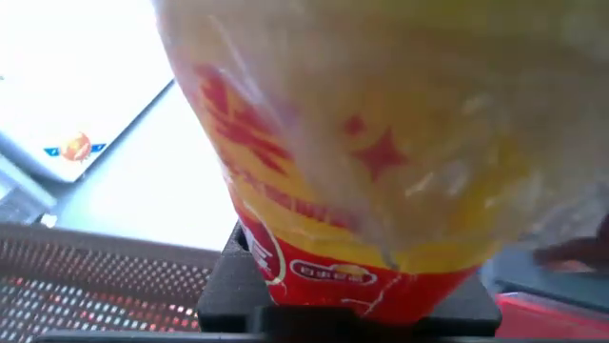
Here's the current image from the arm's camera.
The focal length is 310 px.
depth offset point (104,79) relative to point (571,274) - 1.24 m.
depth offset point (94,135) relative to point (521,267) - 1.21 m.
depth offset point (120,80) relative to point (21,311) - 1.18 m.
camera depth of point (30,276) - 0.35 m.
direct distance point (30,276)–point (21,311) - 0.03 m.
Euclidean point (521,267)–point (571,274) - 0.03 m.
